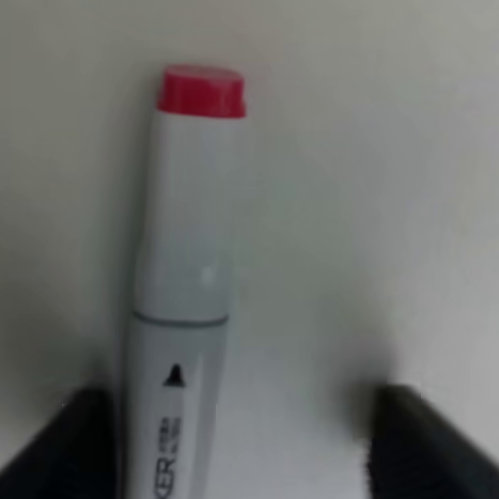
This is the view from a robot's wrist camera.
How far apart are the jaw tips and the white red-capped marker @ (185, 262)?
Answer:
Close to 0.042m.
